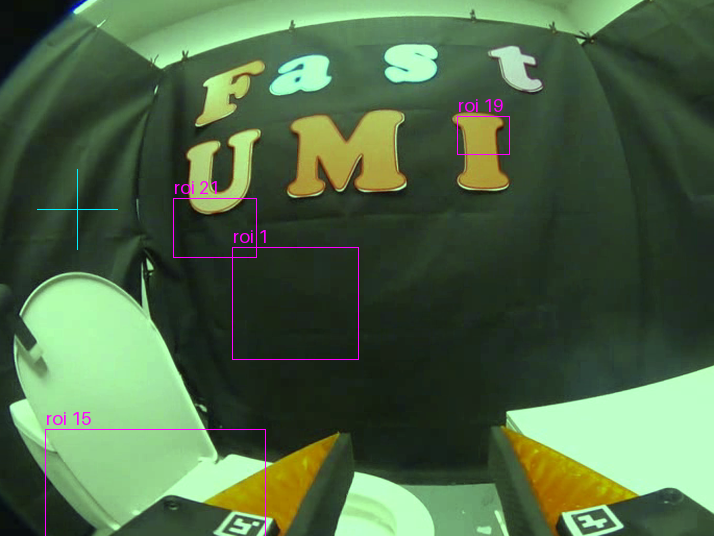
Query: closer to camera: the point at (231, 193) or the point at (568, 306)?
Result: The point at (568, 306).
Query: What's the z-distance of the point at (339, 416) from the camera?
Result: 108.4 cm.
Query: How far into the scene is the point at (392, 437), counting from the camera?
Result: 104.4 cm.
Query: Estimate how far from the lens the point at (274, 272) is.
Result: 111.4 cm.
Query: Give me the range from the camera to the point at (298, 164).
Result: 109.9 cm.
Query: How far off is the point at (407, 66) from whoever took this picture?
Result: 105.2 cm.
